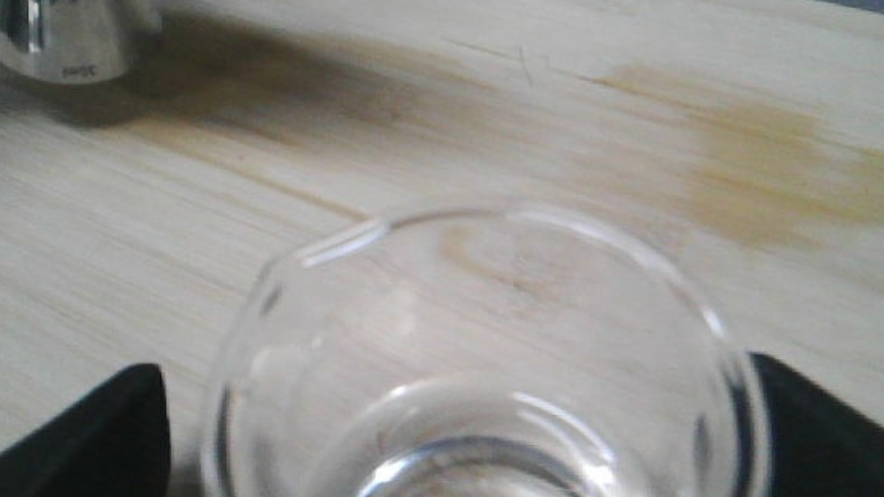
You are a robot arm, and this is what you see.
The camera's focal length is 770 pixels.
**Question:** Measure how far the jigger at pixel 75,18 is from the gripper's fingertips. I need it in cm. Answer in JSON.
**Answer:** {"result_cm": 13.2}

